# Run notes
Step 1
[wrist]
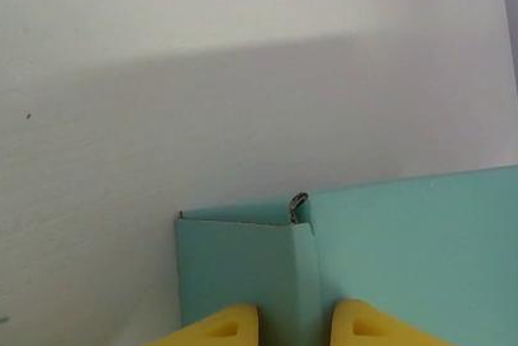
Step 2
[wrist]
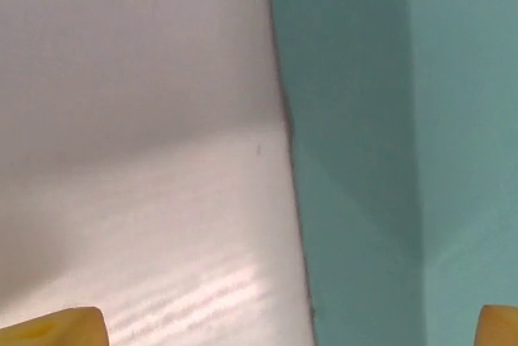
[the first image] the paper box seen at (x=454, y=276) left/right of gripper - right
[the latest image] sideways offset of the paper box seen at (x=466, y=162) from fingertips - 3.9 cm right
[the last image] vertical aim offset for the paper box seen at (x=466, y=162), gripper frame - 2.4 cm up
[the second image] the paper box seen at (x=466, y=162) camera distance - 10.4 cm
